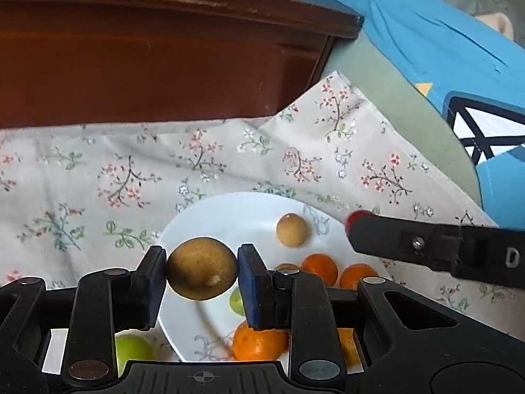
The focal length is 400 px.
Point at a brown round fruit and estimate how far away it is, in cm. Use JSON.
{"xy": [201, 269], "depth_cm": 14.1}
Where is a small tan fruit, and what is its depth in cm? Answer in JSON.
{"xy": [292, 229], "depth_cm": 31.6}
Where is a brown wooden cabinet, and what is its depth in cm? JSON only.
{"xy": [108, 59], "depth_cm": 32.7}
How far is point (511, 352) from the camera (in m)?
0.05
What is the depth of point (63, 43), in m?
0.30
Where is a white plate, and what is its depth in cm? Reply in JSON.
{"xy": [230, 218], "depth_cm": 32.7}
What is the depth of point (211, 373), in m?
0.06
